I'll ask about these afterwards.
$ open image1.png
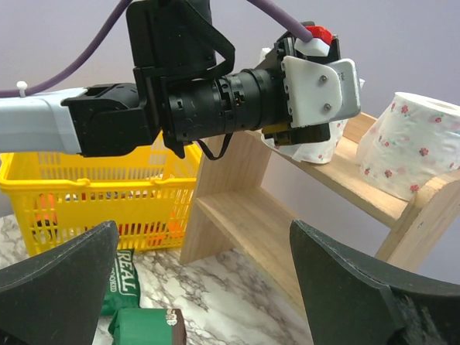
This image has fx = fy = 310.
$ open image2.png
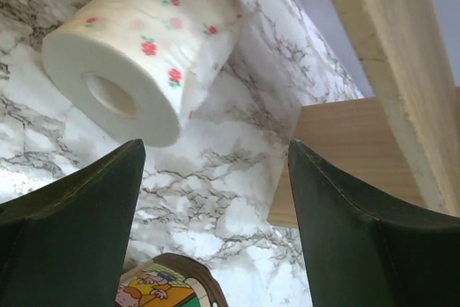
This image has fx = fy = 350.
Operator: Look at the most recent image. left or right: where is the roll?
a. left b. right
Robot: a. left
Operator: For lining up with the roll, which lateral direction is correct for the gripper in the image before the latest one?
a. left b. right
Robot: b. right
